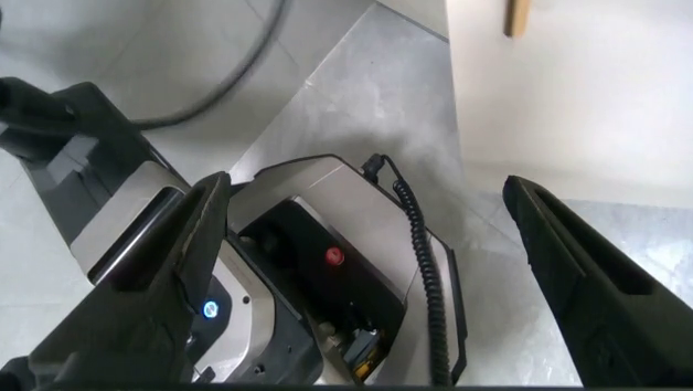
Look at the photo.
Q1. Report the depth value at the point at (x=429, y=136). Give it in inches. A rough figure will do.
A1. ~31 inches.

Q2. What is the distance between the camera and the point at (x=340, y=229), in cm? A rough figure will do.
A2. ~63 centimeters.

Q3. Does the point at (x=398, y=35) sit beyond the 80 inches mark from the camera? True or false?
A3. False.

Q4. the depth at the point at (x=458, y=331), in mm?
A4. ~586 millimeters.

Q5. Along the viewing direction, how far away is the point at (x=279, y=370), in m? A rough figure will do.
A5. ~0.38 meters.

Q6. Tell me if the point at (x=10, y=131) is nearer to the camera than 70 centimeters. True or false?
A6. True.

